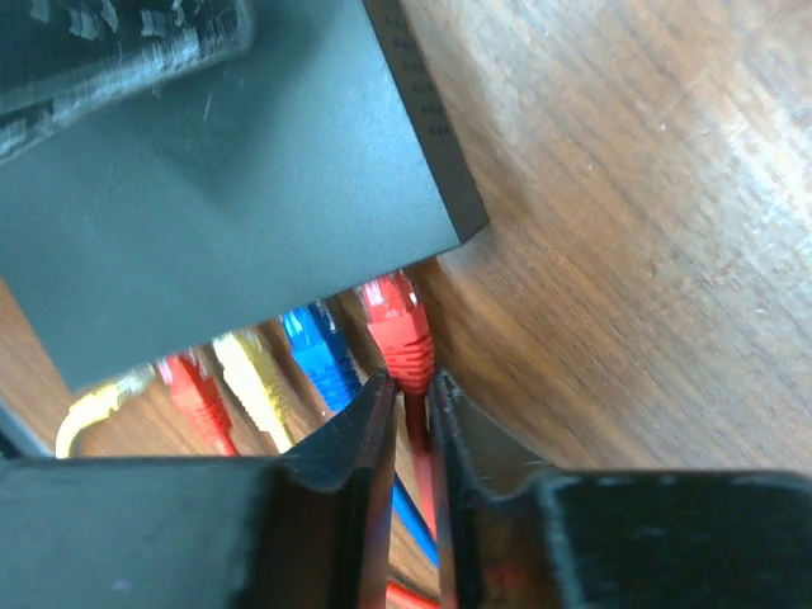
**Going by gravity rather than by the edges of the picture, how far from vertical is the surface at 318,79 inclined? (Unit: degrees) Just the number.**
90

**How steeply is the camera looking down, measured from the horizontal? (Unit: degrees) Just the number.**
60

